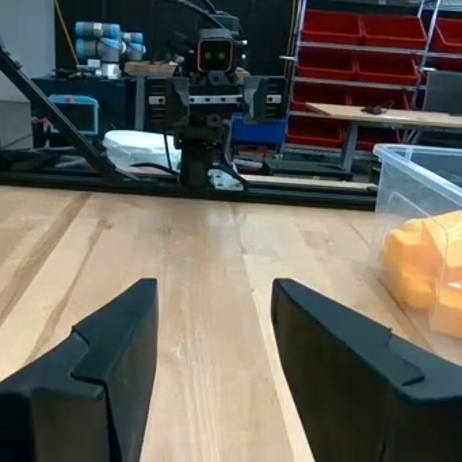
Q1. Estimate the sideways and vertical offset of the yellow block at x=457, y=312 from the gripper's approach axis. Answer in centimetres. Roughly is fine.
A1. The alignment correction needed for the yellow block at x=457, y=312 in the gripper's frame is 25 cm to the right and 17 cm down.

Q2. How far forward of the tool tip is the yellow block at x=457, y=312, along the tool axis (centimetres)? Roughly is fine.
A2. 26 cm forward.

